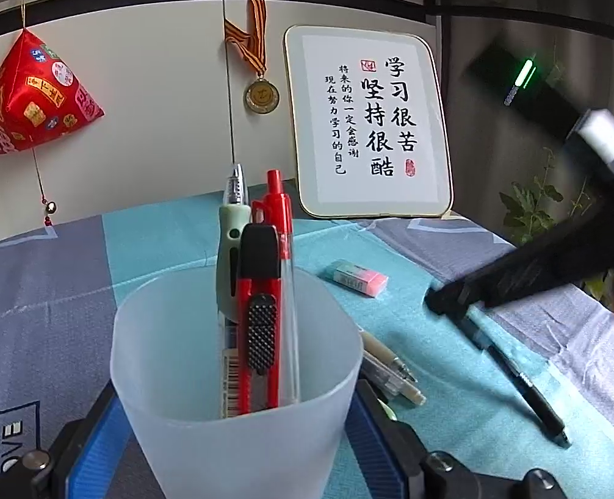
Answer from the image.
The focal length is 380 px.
* **farther item, the spot at <94, 241> vs the spot at <382, 428>:** The spot at <94, 241>
* **the spot at <365, 172> distance to camera:** 415mm
* **camera-nearest of the spot at <389, 462> and the spot at <20, 144>:** The spot at <389, 462>
* **the spot at <127, 180> observed depth:** 603mm
* **distance from camera to the spot at <105, 269>:** 301mm
